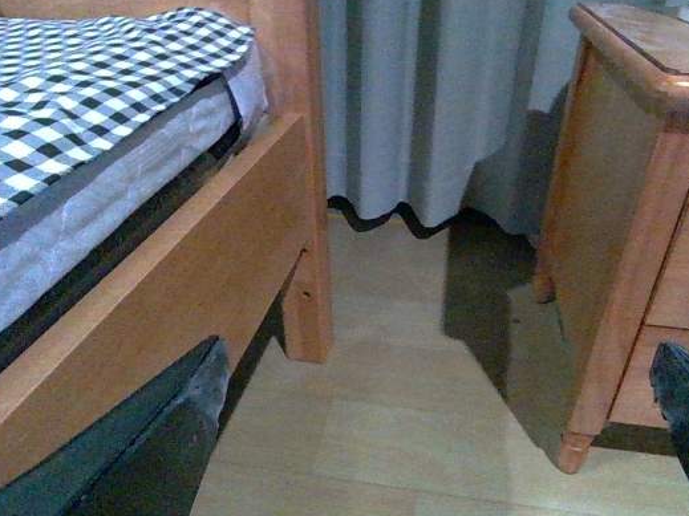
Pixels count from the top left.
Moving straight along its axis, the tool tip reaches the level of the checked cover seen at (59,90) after 24.9 cm.
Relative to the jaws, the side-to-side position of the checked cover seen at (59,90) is 21.1 cm left.
